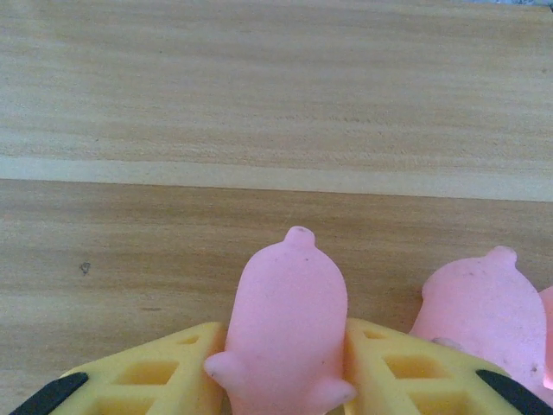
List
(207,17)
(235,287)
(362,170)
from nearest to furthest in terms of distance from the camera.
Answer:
(235,287) < (362,170) < (207,17)

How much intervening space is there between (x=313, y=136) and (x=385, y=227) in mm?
45

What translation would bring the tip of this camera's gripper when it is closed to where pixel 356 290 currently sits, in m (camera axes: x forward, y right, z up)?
(0.014, 0.024, 0.009)

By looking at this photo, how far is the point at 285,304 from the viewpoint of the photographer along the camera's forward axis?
0.076m

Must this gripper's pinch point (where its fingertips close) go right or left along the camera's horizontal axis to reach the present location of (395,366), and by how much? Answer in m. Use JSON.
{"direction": "right", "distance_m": 0.024}

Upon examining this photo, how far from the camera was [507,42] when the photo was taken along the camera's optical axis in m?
0.163

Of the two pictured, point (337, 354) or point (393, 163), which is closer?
point (337, 354)

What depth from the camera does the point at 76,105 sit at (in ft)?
0.433

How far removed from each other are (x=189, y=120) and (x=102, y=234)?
5.3 cm

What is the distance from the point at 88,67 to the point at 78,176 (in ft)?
0.177

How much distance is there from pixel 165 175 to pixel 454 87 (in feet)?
0.422

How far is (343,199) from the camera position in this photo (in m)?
0.121

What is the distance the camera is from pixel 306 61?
0.150m

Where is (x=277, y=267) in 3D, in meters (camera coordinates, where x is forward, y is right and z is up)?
(0.082, 0.000, -0.015)

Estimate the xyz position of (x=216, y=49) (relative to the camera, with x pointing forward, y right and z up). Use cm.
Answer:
(15.0, -2.7, 7.1)

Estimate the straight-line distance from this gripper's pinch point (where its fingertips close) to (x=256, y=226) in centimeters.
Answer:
3.7

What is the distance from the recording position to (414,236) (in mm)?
117

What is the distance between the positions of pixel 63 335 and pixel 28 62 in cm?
11.6

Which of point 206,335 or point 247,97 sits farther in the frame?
point 247,97

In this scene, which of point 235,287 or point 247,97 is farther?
point 247,97

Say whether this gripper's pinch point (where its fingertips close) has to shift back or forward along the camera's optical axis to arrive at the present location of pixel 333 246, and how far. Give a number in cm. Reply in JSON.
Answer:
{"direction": "forward", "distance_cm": 2.0}

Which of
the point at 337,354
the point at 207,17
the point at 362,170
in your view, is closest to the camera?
the point at 337,354

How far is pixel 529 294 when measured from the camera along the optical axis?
8.3 cm

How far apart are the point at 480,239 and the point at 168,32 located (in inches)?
6.14

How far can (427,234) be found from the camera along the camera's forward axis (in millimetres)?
117

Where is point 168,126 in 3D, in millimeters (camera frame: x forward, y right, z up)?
(130, -42, 31)

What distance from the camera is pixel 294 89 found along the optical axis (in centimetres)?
14.2
